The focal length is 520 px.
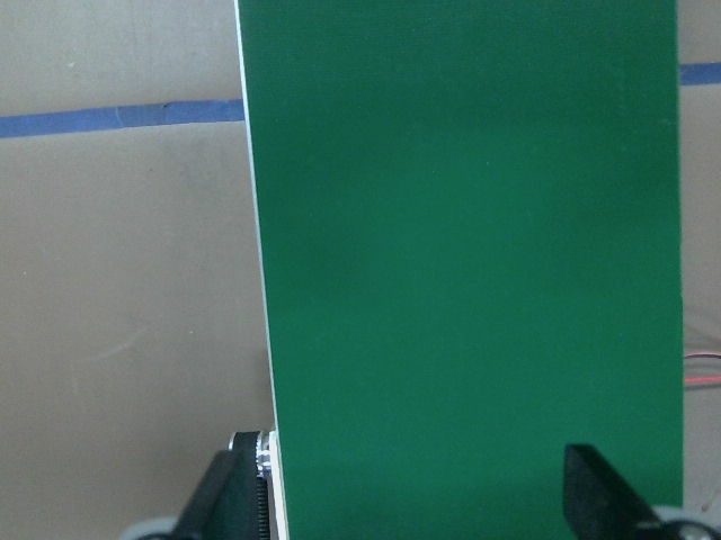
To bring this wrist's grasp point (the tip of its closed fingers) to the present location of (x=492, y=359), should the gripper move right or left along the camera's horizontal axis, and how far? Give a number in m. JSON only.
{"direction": "right", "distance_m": 0.036}

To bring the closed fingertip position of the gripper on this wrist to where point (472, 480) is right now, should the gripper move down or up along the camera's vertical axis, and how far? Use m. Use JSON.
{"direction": "down", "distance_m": 0.022}

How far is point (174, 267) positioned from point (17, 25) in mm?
135

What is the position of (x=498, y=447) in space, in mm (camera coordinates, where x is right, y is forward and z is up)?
(50, 195, -66)

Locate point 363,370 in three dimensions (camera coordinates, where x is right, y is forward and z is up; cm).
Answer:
(0.0, 19.0, -3.7)

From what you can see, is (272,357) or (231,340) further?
(231,340)

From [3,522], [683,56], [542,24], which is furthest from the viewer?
[3,522]

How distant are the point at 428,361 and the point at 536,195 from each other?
0.071 metres

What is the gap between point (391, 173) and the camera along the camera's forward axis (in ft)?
0.598

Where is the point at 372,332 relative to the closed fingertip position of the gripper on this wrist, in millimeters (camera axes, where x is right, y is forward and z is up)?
(-8, 28, 35)

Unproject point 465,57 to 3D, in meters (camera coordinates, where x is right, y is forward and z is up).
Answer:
(0.035, 0.179, 0.073)

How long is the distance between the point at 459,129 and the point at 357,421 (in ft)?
0.362

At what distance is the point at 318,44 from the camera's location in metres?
0.177

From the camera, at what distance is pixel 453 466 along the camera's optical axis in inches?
7.70

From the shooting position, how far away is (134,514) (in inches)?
10.78

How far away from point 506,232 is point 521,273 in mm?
16

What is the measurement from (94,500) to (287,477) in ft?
0.474

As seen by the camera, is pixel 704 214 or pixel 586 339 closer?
pixel 586 339

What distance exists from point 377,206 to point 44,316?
0.188 meters

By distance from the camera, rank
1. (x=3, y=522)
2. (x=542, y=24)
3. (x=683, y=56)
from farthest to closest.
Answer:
1. (x=3, y=522)
2. (x=683, y=56)
3. (x=542, y=24)

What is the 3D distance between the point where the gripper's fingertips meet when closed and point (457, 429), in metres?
0.041

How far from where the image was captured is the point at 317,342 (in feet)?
0.617

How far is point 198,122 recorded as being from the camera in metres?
0.251

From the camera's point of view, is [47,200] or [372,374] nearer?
[372,374]

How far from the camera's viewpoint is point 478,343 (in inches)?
7.47

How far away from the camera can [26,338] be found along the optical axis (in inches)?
10.34

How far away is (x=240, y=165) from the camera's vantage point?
0.254 m
